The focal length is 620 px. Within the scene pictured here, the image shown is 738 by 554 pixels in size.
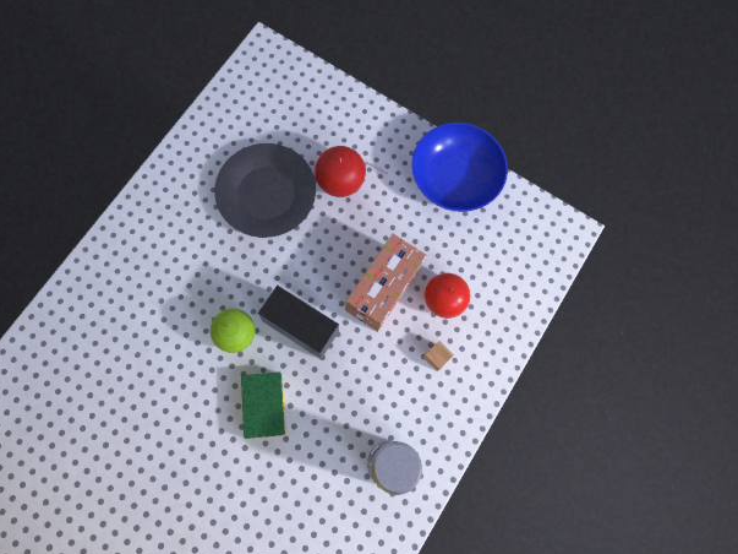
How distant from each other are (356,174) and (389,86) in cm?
127.0

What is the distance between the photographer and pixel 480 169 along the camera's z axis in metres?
1.040

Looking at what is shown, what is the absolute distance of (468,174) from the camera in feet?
3.408

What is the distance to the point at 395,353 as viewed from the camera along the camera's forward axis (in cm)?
96.1

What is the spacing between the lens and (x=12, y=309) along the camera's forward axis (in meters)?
1.867

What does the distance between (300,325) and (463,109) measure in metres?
1.452

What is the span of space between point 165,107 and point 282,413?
150.3 centimetres

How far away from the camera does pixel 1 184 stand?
1.964m

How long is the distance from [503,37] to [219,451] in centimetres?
183.9

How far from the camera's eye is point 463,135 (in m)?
1.035

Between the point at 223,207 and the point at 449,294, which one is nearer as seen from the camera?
the point at 449,294

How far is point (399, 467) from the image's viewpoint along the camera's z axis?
0.802 meters

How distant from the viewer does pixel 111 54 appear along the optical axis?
2102mm

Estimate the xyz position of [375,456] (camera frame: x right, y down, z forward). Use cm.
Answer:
(0.8, 23.3, 80.7)

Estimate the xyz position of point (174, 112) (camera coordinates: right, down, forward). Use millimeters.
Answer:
(-658, -557, 2060)

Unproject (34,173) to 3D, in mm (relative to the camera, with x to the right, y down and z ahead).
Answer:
(-1093, -338, 1979)

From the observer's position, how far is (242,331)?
90.0 centimetres

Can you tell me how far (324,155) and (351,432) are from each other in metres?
0.428
